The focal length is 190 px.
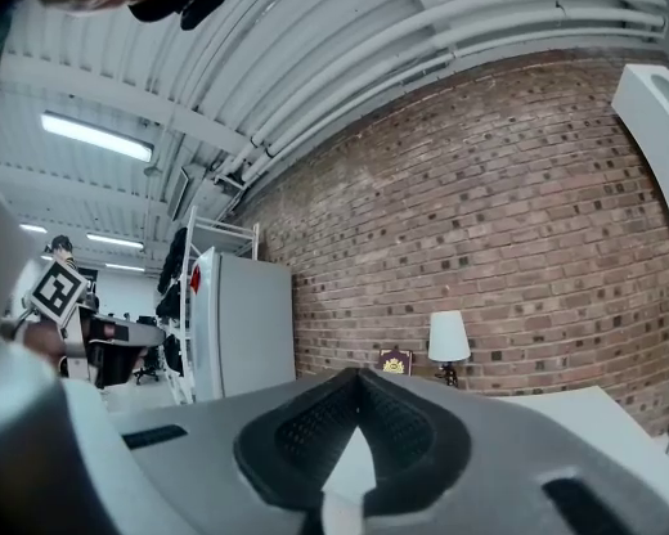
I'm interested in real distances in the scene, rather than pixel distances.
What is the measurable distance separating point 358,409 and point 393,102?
64.18 inches

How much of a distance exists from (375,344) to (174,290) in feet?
4.701

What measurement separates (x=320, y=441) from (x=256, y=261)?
120.7 centimetres

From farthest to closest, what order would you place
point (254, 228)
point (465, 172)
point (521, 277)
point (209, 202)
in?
point (209, 202) > point (254, 228) > point (465, 172) > point (521, 277)

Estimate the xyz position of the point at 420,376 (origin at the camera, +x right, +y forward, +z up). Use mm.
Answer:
(384, 763, -500)

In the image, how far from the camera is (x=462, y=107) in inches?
30.06

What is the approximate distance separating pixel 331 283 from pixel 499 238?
92.4 cm

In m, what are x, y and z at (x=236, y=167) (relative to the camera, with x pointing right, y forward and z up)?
(-0.961, 1.694, 0.958)

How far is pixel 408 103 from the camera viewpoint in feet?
3.287

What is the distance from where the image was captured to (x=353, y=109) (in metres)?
1.265

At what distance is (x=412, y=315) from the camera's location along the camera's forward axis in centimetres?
83.9

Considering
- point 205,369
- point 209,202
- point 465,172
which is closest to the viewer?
point 465,172

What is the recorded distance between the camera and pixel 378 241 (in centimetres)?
101.8

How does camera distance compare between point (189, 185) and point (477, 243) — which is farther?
point (189, 185)

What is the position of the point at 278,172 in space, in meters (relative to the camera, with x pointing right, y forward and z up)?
(-0.596, 1.920, 0.987)

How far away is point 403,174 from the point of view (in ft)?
3.181

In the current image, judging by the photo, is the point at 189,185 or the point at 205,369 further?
the point at 189,185

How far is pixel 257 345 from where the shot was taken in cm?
106.5

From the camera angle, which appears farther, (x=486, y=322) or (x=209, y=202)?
(x=209, y=202)

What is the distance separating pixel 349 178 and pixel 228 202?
185.0 centimetres

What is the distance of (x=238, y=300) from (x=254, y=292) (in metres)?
0.109

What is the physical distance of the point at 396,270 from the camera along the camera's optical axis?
0.926m

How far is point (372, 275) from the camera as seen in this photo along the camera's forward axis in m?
1.015
